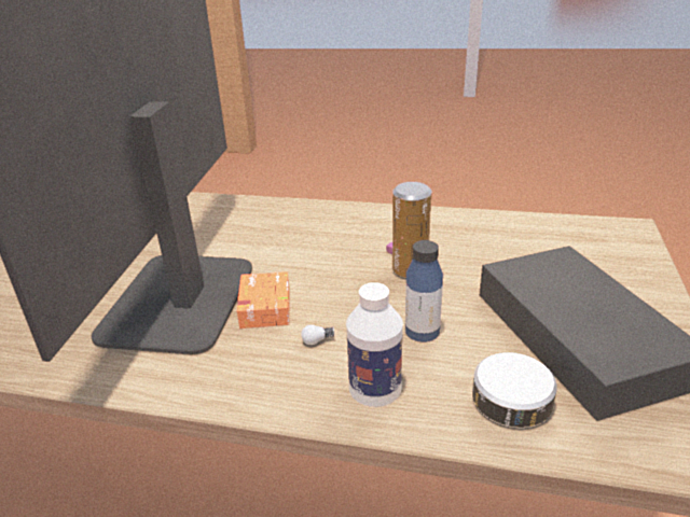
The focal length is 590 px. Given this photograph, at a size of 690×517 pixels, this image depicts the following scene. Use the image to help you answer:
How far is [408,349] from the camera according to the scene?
0.736 m

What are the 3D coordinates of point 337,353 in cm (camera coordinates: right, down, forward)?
(-0.9, 11.8, 73.3)

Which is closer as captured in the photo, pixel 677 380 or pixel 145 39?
pixel 677 380

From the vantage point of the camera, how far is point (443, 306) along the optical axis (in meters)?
0.809

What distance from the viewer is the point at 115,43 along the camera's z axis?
2.080 feet

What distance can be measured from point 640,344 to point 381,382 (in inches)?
11.22

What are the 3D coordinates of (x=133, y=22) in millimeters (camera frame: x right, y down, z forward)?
(-241, -269, 668)

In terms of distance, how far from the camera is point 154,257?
924mm

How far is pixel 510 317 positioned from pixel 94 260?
49.7cm

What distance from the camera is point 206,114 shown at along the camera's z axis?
898mm

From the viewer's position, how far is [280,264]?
914mm

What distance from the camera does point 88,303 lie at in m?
0.606

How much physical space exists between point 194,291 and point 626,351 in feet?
1.772

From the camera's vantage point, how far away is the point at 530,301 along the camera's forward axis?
2.384 ft

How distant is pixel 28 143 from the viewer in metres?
0.502

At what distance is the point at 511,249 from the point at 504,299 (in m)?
0.187

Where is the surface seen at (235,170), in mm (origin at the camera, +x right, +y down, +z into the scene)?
(-532, -427, 2871)

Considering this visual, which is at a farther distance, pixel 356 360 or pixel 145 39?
pixel 145 39

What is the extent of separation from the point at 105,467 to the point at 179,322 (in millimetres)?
809

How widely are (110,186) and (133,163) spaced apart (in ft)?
0.189
